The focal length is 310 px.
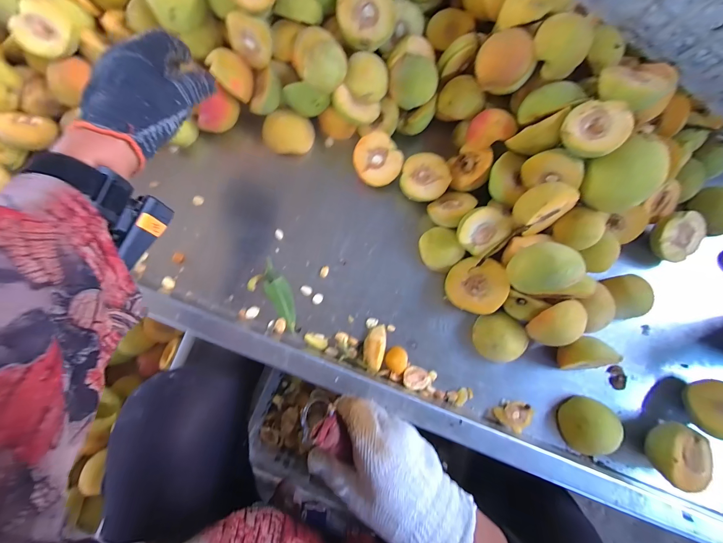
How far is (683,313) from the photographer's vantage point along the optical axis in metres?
0.582

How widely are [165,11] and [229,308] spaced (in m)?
0.363

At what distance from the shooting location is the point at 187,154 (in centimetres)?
46.2

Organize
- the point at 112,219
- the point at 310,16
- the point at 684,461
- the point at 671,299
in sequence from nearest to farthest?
the point at 112,219 → the point at 684,461 → the point at 310,16 → the point at 671,299

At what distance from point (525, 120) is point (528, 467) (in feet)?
1.279

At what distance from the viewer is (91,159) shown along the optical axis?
22.3 cm

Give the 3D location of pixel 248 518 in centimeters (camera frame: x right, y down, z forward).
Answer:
(-9.7, 21.2, 26.7)

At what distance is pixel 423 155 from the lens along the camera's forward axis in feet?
1.420

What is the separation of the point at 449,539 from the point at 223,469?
0.250 meters

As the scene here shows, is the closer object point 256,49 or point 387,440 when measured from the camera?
point 387,440

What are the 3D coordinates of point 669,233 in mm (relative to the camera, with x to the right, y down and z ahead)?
(393, -49, 397)

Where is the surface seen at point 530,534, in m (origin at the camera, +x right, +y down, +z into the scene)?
(0.211, 0.329, 0.389)

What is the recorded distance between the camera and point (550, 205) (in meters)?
0.332

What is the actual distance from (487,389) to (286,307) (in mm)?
273

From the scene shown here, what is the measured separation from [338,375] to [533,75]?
0.422 metres

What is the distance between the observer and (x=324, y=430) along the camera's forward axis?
10.18 inches

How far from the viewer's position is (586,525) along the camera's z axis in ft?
1.075

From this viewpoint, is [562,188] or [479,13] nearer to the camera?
[562,188]

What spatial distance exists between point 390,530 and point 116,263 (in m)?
0.290

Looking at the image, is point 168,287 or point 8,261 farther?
point 168,287

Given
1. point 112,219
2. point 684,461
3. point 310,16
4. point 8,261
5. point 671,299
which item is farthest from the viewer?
point 671,299

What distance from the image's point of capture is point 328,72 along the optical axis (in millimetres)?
370

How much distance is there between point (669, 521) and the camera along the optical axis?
0.304 m
